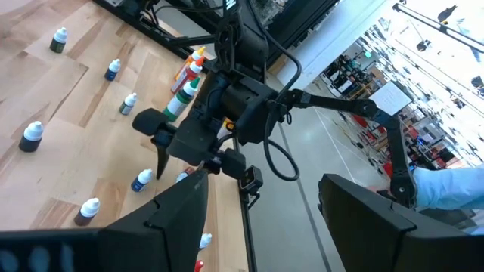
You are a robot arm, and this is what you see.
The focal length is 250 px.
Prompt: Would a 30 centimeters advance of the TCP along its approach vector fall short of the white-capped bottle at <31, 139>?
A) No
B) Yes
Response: A)

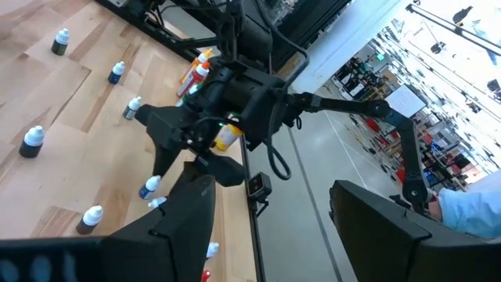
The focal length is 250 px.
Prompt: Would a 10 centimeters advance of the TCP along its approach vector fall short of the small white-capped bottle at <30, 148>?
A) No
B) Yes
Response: B)

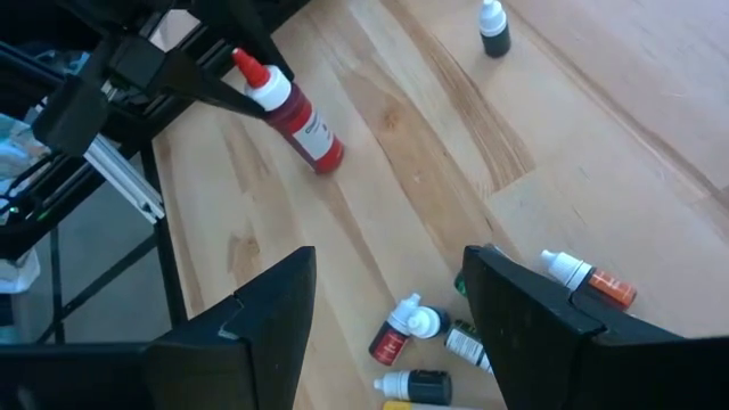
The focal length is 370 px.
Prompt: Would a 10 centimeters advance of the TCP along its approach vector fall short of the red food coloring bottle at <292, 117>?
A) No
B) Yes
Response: B)

